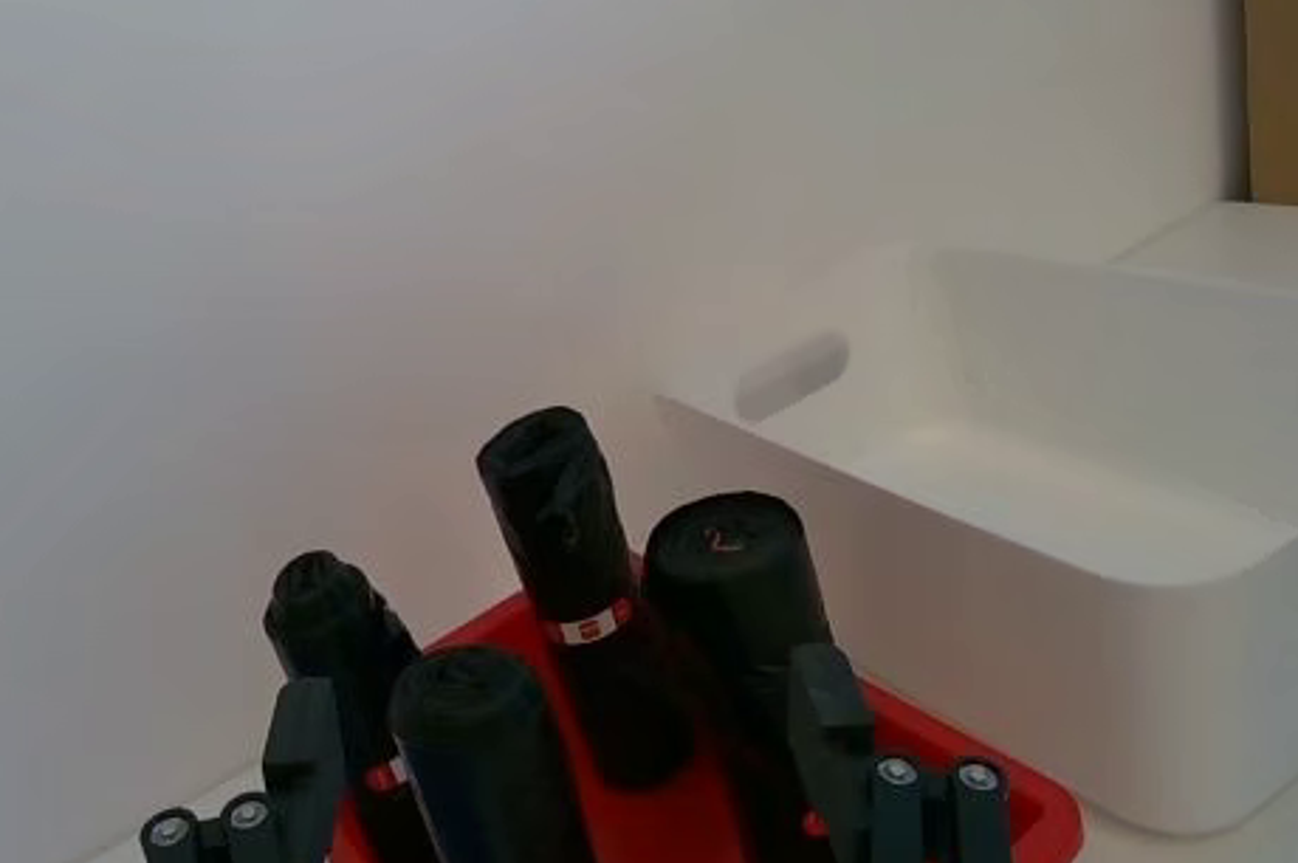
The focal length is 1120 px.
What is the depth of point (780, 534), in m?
0.314
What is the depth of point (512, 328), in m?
0.576
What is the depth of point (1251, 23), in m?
0.792
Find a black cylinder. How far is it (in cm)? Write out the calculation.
Location: (472, 723)
Edge pixels: (426, 821), (569, 769)
Apparent size = √((569 − 426)² + (821 − 769)²) = 152 px
True size ≈ 3.9 cm
Distance = focal length × true size / apparent size = 1120 × 3.9 / 152 = 28.7 cm
